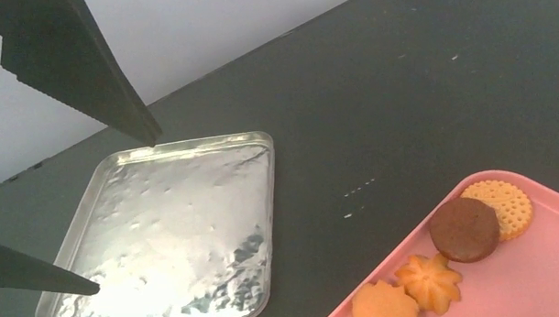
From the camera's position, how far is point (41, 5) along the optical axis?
0.139 m

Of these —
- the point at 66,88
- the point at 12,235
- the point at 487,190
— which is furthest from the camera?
the point at 12,235

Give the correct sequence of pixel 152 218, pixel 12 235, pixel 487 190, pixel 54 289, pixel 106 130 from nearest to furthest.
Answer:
pixel 54 289 → pixel 487 190 → pixel 152 218 → pixel 12 235 → pixel 106 130

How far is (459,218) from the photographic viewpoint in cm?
26.1

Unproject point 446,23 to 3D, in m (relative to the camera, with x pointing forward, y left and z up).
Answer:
(0.465, -0.197, 0.159)

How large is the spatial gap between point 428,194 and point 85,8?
263 mm

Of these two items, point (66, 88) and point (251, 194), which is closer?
point (66, 88)

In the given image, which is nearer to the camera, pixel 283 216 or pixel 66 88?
pixel 66 88

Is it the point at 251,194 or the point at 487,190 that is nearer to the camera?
the point at 487,190

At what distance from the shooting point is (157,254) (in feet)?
1.070

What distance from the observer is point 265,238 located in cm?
31.2

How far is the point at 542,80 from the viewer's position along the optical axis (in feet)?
1.206

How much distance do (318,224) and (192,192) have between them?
0.123 meters

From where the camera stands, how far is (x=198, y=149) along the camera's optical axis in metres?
0.404

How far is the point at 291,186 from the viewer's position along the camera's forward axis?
348mm

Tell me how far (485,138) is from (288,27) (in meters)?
0.364

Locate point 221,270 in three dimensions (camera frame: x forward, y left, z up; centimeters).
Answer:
(30.1, 4.4, -8.6)

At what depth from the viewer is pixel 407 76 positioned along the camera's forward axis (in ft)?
1.359

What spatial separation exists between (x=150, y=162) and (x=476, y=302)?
1.037ft

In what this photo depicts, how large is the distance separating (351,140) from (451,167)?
0.091m

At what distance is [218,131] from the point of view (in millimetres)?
421

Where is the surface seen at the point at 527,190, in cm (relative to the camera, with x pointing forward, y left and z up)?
(28.4, -18.3, -2.3)

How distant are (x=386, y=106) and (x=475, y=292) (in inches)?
7.84
